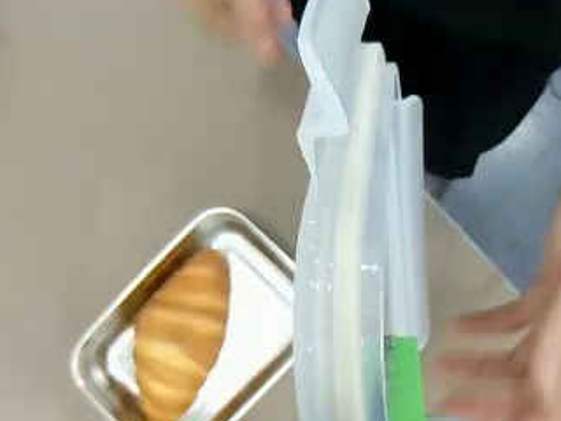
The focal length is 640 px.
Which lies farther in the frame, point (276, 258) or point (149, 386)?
point (276, 258)

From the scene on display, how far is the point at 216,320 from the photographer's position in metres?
0.494

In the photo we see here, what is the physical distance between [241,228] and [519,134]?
3.536 feet

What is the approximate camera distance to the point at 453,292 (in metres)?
0.515

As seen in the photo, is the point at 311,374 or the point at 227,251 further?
the point at 227,251

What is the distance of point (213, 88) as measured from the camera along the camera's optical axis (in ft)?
1.827

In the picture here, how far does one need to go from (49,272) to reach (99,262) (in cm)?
4.8

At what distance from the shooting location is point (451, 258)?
0.520 metres

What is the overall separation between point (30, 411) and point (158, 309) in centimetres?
17.1

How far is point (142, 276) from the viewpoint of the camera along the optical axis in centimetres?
48.1

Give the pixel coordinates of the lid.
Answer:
[346,307]

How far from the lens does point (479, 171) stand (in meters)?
1.411

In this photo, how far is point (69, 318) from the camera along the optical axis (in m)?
0.536

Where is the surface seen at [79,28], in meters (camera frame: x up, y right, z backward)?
(0.172, -0.195, -0.576)

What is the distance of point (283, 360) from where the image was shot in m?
0.518

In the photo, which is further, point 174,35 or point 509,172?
point 509,172

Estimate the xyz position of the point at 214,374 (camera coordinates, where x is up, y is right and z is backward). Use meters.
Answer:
(-0.135, -0.057, -0.520)

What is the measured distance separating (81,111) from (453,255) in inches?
13.94
